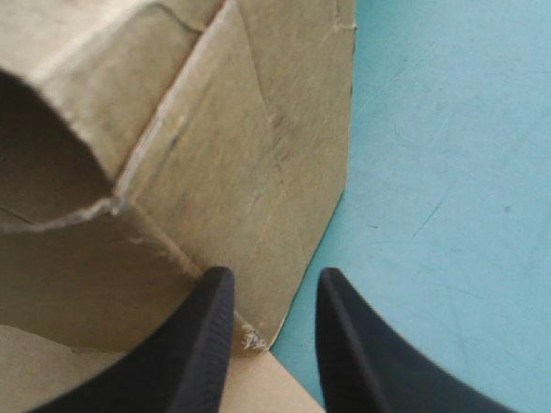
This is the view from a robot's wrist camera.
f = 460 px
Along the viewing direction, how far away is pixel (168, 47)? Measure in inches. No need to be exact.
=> 3
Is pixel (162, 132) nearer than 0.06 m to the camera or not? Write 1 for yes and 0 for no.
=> 0
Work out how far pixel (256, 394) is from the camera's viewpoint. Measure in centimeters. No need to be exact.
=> 22
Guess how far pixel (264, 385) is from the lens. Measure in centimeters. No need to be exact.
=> 23
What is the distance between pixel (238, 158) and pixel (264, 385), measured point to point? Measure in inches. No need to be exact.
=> 6
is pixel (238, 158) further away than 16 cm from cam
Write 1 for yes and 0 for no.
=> 0
